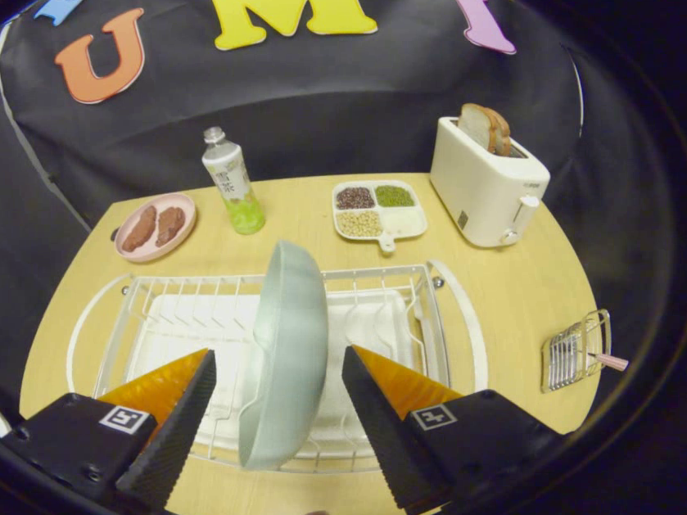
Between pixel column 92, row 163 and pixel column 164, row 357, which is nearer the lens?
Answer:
Pixel column 164, row 357.
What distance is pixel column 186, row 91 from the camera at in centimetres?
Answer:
39.3 cm.
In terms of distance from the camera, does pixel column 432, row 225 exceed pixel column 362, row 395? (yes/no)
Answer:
Yes.
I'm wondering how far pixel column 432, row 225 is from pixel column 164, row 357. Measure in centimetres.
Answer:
50.2 cm.
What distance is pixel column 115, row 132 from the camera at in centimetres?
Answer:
40.8 cm.
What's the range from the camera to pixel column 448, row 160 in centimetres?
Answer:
42.4 cm.
